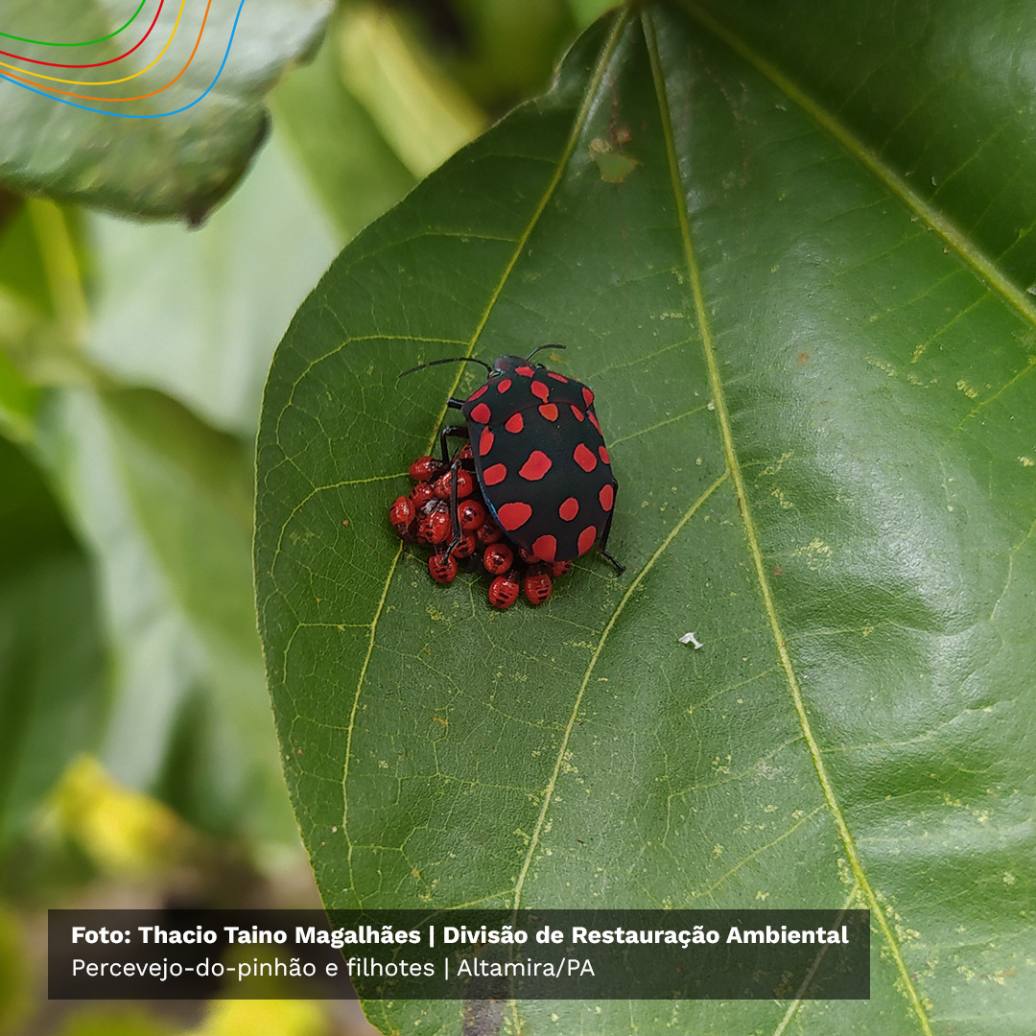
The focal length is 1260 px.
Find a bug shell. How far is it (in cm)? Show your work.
Pixel: (540, 458)
Endpoints: (505, 357), (573, 557)
Span in pixels = √((573 − 505)² + (557 − 357)²) = 211 px
Actual span ≈ 1.4 cm
Distance = focal length × actual span / span in pixels = 1260 × 1.4 / 211 = 8.4 cm
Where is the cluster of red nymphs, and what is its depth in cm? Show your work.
Pixel: (471, 539)
Endpoints: (412, 477), (546, 599)
Span in pixels = √((546 − 412)² + (599 − 477)²) = 181 px
Actual span ≈ 1.2 cm
Distance = focal length × actual span / span in pixels = 1260 × 1.2 / 181 = 8.4 cm
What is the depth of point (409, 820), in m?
0.077
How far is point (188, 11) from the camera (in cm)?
7.5
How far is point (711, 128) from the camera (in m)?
0.091
